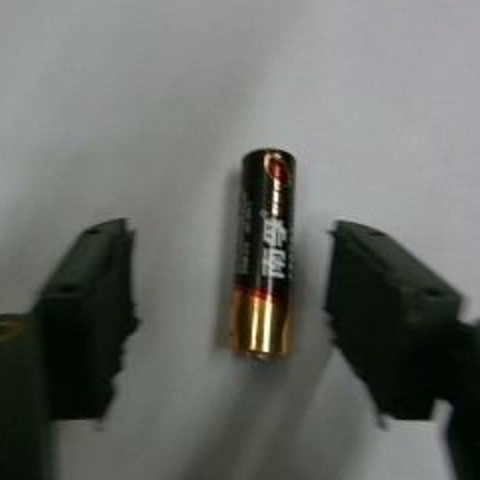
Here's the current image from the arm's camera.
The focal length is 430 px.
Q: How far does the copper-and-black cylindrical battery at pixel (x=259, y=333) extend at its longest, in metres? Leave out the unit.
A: 0.049
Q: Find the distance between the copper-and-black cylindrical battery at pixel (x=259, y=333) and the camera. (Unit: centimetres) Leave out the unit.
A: 9.8
